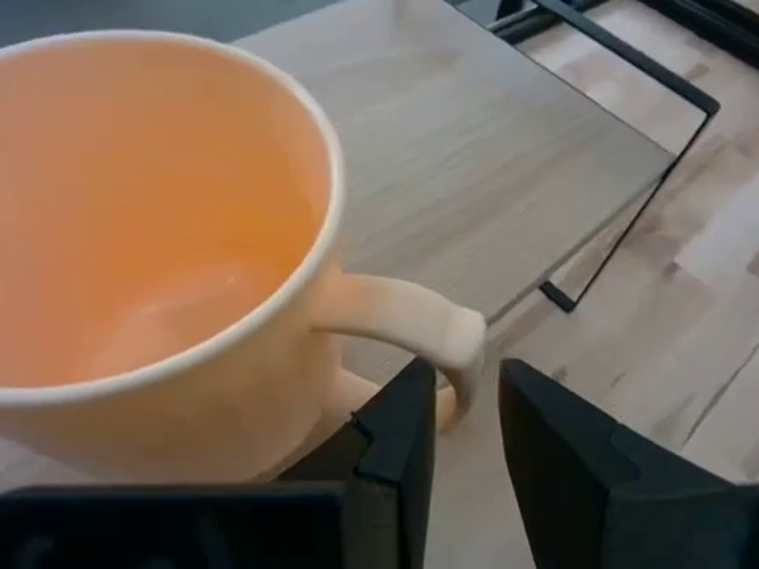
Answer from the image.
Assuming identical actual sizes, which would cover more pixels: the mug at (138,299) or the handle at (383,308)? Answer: The handle
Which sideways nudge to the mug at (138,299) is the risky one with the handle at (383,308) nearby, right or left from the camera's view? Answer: Right
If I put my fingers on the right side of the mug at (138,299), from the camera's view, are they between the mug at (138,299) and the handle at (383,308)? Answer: Yes
